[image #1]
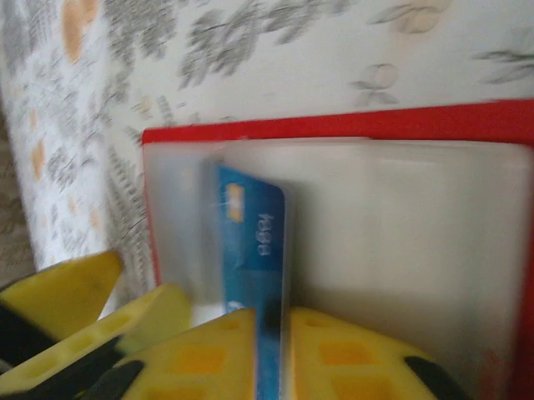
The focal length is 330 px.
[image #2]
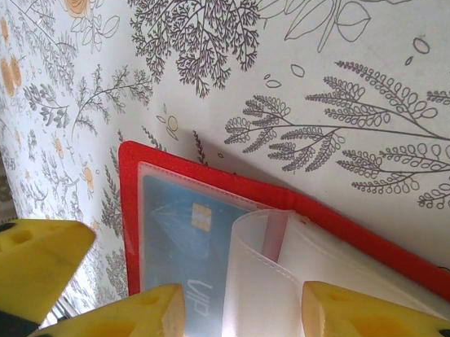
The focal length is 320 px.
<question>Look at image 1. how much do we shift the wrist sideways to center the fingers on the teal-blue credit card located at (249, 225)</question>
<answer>left 0.007 meters</answer>
